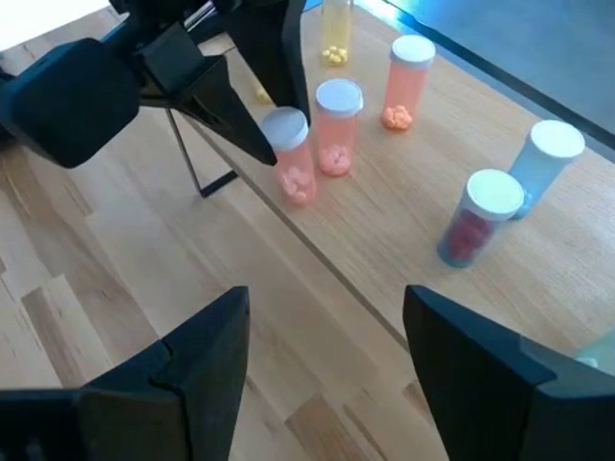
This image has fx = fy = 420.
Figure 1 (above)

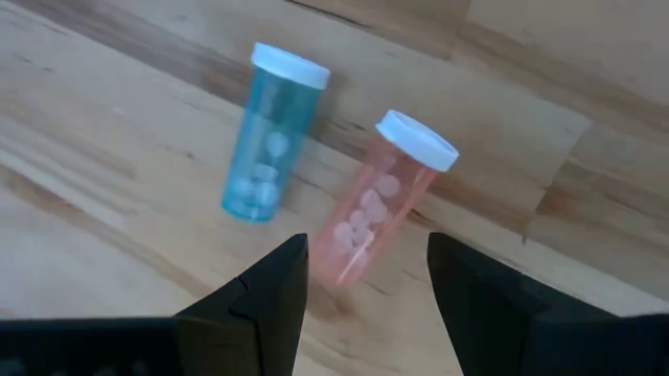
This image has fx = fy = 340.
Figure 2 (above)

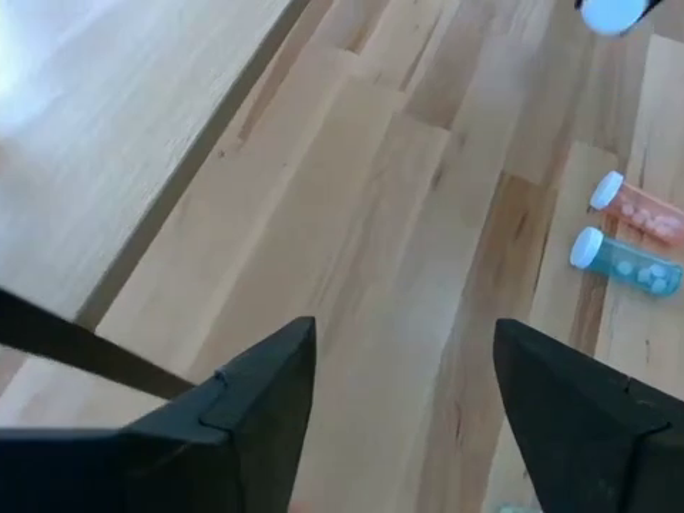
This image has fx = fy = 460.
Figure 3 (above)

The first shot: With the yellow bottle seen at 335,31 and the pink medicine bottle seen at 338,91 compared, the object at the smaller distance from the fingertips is the pink medicine bottle.
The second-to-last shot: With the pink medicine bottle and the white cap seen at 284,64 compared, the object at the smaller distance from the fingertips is the pink medicine bottle.
